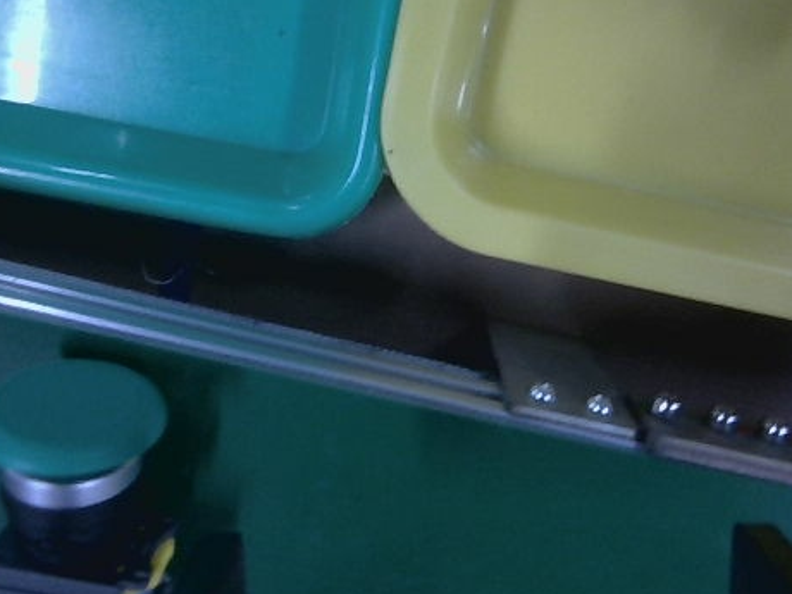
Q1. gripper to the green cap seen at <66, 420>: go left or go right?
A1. left

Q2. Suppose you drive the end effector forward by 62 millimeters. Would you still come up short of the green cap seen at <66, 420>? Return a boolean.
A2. false

